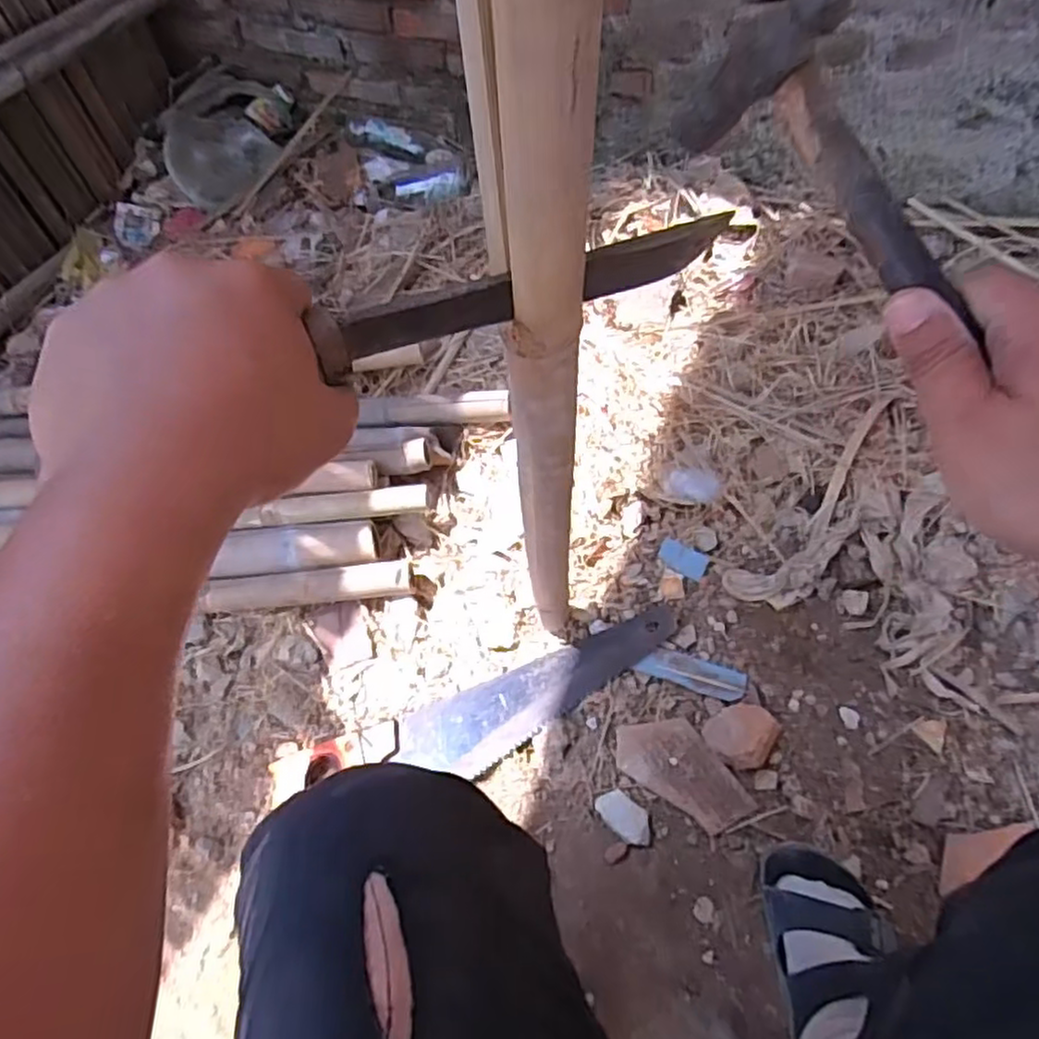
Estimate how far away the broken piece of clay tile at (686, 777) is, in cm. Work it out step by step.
Edge pixels: (623, 725), (748, 817)
Actual size ≈ 16.9 cm
Size in the image = √((748 − 623)² + (817 − 725)²) = 155 px
Focal length ≈ 710 px
Distance from the camera = focal length × actual size ÷ size in the image = 710 × 16.9 ÷ 155 = 77.4 cm
